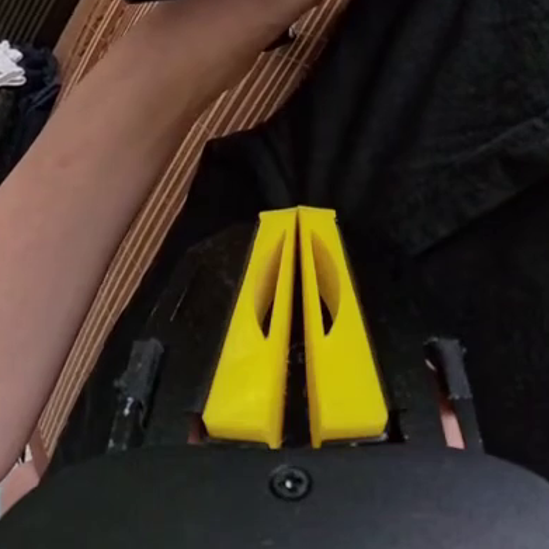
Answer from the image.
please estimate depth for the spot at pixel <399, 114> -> Maybe 23.7 centimetres.
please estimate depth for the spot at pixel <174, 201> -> Maybe 41.9 centimetres.
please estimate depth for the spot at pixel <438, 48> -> Maybe 21.9 centimetres.
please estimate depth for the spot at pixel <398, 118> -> Maybe 23.8 centimetres.
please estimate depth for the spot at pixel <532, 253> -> Maybe 18.6 centimetres.
